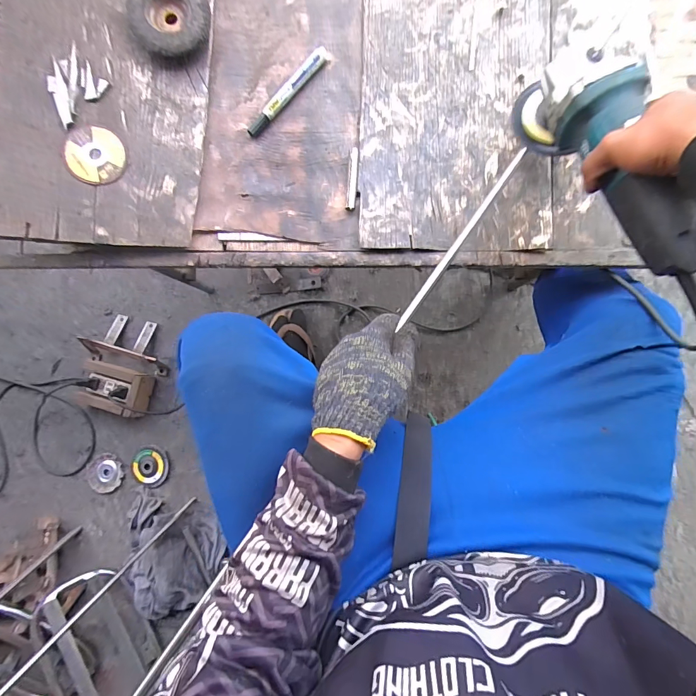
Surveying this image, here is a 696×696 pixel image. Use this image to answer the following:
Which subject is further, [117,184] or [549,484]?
[117,184]

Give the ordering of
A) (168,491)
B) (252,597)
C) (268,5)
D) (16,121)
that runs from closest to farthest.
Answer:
(252,597), (16,121), (268,5), (168,491)

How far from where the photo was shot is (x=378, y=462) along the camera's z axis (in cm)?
40.9

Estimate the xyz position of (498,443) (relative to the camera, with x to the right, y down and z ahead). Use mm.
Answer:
(159, 101, 415)

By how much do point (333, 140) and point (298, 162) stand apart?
52mm

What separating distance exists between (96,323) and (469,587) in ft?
2.975

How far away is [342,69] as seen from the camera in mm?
498

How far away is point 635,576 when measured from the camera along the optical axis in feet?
1.210

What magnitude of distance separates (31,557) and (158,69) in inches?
36.18

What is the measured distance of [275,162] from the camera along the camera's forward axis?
0.499m

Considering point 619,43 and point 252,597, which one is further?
point 619,43

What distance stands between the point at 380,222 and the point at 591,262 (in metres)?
0.259

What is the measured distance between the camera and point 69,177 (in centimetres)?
46.4

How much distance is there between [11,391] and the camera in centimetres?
86.7

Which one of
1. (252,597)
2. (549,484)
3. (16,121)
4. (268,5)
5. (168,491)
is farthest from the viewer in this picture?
(168,491)

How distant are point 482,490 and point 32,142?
0.632 metres

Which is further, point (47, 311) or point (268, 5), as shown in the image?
point (47, 311)

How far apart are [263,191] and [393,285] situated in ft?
1.391

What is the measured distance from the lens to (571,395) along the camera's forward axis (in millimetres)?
424

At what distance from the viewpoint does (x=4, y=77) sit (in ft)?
1.489

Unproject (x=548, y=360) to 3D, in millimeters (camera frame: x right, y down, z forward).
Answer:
(241, 16, 474)

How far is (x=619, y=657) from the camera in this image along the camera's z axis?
22.5 centimetres

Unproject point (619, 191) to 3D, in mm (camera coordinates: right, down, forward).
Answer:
(247, -142, 357)
